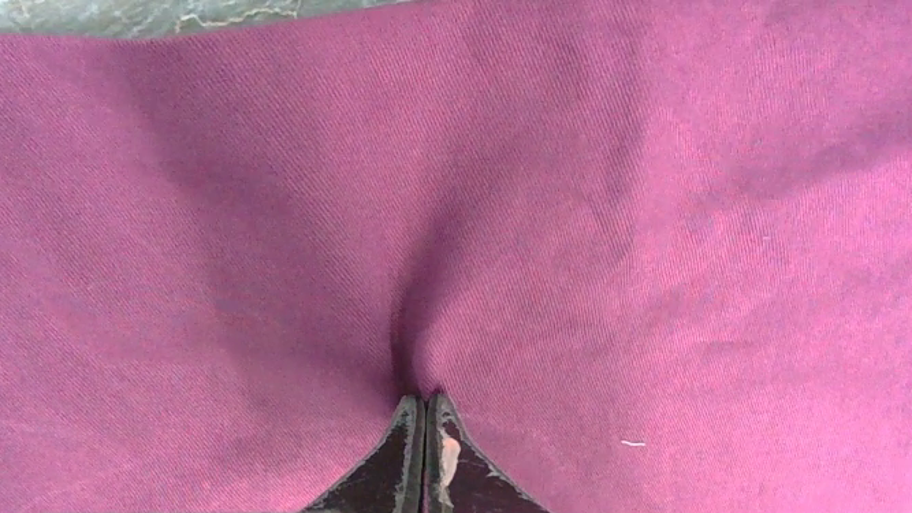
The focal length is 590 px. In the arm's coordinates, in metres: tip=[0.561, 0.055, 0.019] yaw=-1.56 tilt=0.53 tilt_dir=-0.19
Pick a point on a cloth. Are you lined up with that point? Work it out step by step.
Cloth: pixel (622, 218)
Spot straight below the gripper: (425, 401)
Offset right in the image: about 0.047 m
Offset up in the image: about 0.045 m
Image right, in the arm's axes = (cos(yaw), sin(yaw)) = (cos(-1.56), sin(-1.56)) = (0.011, -1.000)
Image up, in the arm's axes = (-sin(yaw), cos(yaw)) = (1.000, 0.011)
Move = offset right * image right + offset up * image up = 0.047 * (0.011, -1.000) + 0.045 * (1.000, 0.011) = (0.046, -0.047) m
Target = tip + move = (0.561, 0.055) + (0.046, -0.047) = (0.607, 0.008) m
Length of the move = sqrt(0.046^2 + (-0.047)^2) = 0.066 m
Lined up (within 0.02 m)? 0.066 >= 0.02, so no
